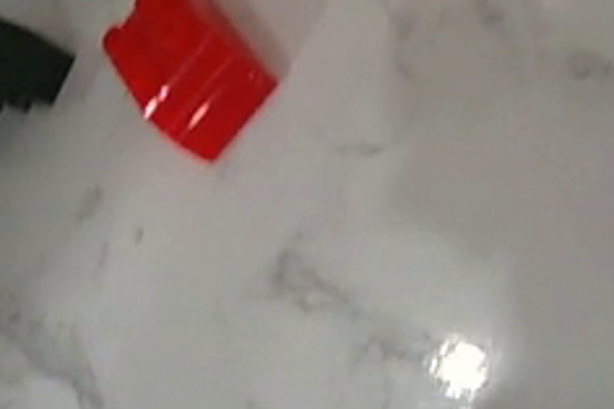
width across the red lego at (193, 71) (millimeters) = 48
